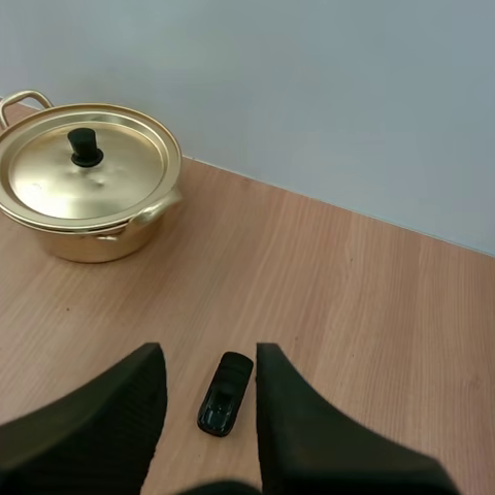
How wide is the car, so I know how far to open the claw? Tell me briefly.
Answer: 27mm or so.
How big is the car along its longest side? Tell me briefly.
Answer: close to 65mm
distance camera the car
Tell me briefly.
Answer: 307mm or so.
